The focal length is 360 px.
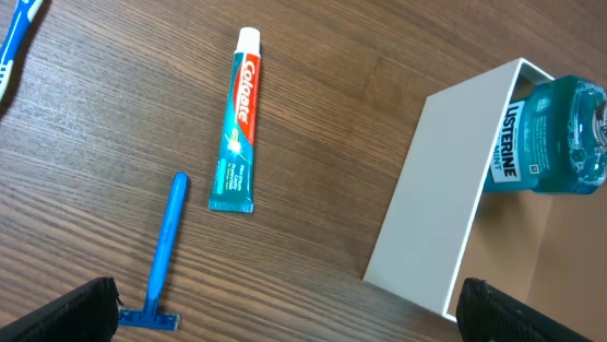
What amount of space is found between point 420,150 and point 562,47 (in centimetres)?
25.2

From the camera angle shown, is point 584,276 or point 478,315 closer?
point 478,315

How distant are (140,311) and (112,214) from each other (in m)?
0.07

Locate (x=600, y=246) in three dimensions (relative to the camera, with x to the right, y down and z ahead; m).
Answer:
(0.265, 0.067, 0.323)

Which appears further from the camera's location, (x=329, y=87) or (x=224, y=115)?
(x=329, y=87)

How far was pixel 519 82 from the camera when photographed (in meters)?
0.27

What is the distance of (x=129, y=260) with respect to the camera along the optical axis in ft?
0.82

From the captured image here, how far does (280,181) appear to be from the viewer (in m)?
0.29

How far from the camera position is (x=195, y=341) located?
10.26 inches

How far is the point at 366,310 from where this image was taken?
0.31 metres

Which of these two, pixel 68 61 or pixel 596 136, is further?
pixel 68 61

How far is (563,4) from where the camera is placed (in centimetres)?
42.2

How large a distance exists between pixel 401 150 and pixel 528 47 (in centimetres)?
20.8

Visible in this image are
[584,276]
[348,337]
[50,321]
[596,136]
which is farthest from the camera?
[584,276]

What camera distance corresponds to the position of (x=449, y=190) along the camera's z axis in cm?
25.4

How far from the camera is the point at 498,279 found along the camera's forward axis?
0.35 meters

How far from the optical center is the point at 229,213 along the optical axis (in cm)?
27.7

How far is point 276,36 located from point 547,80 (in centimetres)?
20.9

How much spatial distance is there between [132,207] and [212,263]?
73mm

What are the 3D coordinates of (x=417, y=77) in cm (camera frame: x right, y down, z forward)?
(11.0, -9.1, 34.6)

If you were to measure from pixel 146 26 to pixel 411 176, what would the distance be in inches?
9.76

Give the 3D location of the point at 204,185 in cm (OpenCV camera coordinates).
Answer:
(-7.7, 1.1, 27.2)

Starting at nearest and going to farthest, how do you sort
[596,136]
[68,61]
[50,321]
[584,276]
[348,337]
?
[50,321] → [596,136] → [68,61] → [348,337] → [584,276]
